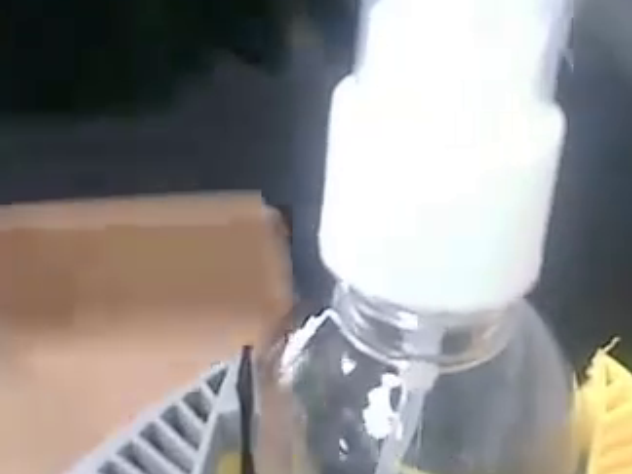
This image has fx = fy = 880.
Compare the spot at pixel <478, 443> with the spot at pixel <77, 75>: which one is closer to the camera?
The spot at pixel <478, 443> is nearer the lens.
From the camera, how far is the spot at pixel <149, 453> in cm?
Its depth is about 10.5cm.
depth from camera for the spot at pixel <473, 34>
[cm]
The depth is 8.0cm.
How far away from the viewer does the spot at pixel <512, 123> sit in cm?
I'd estimate 8.6cm.
